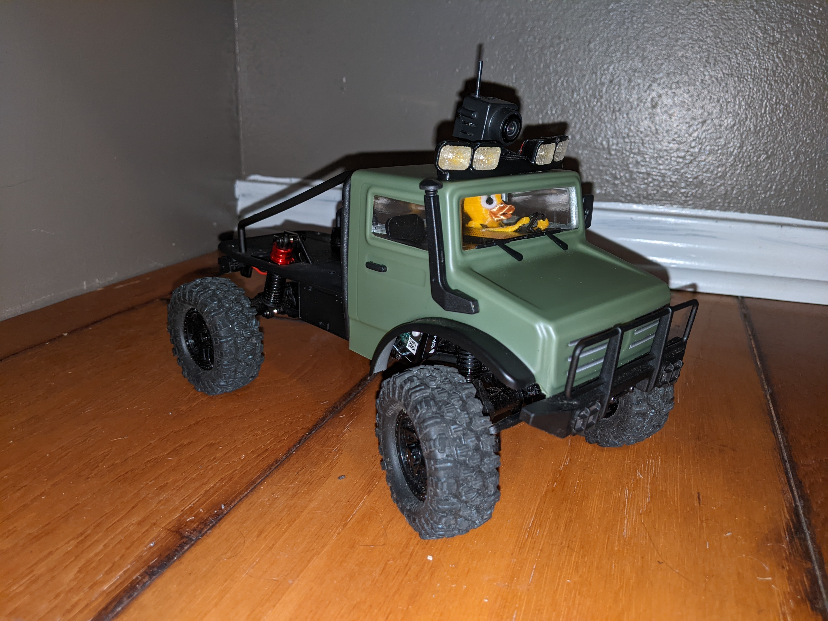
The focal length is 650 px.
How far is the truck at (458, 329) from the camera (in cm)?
31.1
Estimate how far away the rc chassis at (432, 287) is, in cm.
31.1
